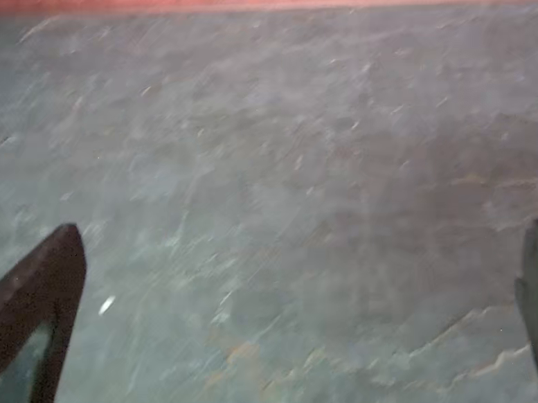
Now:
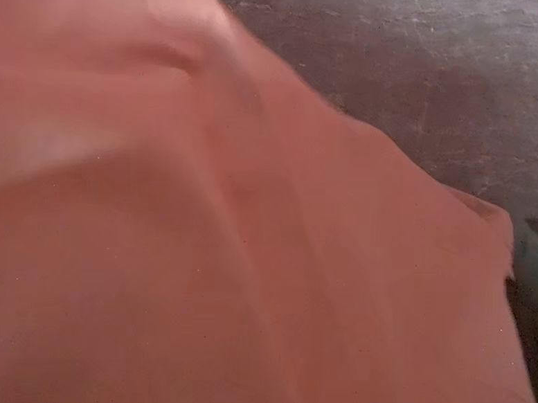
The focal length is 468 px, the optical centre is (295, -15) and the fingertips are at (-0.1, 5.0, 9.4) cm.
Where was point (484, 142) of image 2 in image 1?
[234, 243]
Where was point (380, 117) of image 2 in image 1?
[138, 238]
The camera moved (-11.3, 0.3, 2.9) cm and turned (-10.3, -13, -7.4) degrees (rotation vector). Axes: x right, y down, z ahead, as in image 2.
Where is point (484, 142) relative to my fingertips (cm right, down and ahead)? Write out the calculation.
In image 1: (234, 243)
Lens distortion: small
Corrected for the turn = (234, 243) rotated by (10.3, 13, 7.4) degrees = (316, 138)
Disparity in x = 316 − 484 = -168 px
Pixels from centre = 316 − 295 = 21 px
Depth = (focal length × move right − pixels from centre × move ahead) / disparity = (468 × (-11.3) − 21 × 2.9) / (-168) = (-5288.4 − 60.9) / (-168) = -5349.3 / (-168) = 31.8 cm
Right of the camera ≈ 12.9 cm
Down from the camera ≈ 10.0 cm
From the fingertips = (right, down, depth) − fingertips = (12.9, 10.0, 31.8) − (-0.1, 5.0, 9.4) = (13.0, 5.0, 22.4) cm
Between the fingers? no
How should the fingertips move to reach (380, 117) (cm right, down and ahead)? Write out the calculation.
In image 1: (138, 238)
Lens distortion: small
Corrected for the turn = (138, 238) rotated by (10.3, 13, 7.4) degrees = (234, 115)
Disparity in x = 234 − 380 = -146 px
Pixels from centre = 234 − 295 = -61 px
Depth = (focal length × move right − pixels from centre × move ahead) / disparity = (468 × (-11.3) − (-61) × 2.9) / (-146) = (-5288.4 − (-176.9)) / (-146) = -5111.5 / (-146) = 35.0 cm
Right of the camera ≈ 6.4 cm
Down from the camera ≈ 9.2 cm
From the fingertips = (right, down, depth) − fingertips = (6.4, 9.2, 35.0) − (-0.1, 5.0, 9.4) = (6.5, 4.2, 25.6) cm
Between the fingers? no
